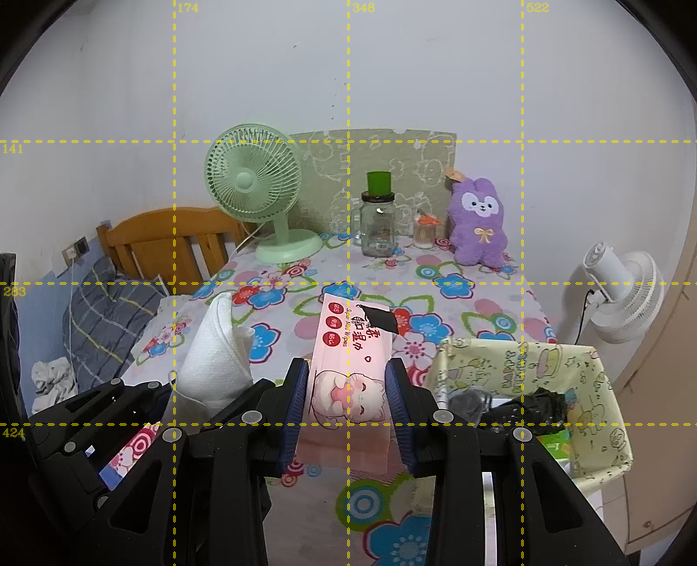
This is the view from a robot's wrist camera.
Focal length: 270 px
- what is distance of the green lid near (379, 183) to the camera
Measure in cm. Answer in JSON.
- {"value_cm": 51.8}
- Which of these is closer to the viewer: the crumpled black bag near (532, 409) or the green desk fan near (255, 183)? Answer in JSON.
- {"value": "crumpled black bag"}
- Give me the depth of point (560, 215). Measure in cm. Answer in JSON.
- {"value_cm": 55.1}
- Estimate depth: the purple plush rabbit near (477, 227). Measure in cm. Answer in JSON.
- {"value_cm": 52.2}
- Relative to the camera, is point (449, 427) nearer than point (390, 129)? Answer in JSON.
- {"value": true}
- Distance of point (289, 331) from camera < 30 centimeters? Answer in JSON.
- {"value": false}
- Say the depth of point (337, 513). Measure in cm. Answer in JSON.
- {"value_cm": 19.5}
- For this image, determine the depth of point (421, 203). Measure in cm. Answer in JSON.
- {"value_cm": 64.5}
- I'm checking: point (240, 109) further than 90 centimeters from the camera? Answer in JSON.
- {"value": false}
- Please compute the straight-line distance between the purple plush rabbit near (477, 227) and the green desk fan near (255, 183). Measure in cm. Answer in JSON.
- {"value_cm": 46.9}
